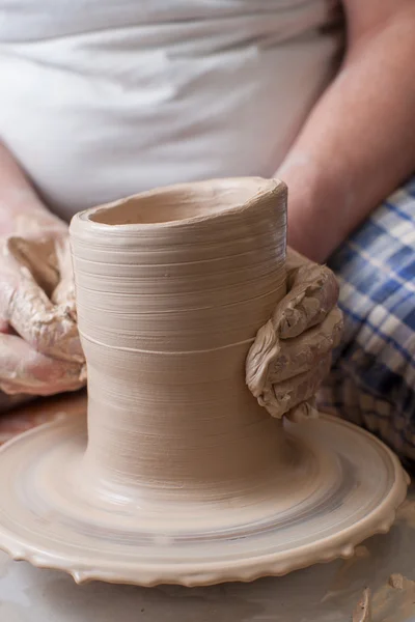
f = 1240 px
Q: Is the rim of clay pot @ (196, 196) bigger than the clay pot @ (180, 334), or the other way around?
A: The clay pot
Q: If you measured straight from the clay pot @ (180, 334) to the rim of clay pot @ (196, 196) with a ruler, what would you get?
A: 12.7 cm
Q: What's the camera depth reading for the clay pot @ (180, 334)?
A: 72.2 cm
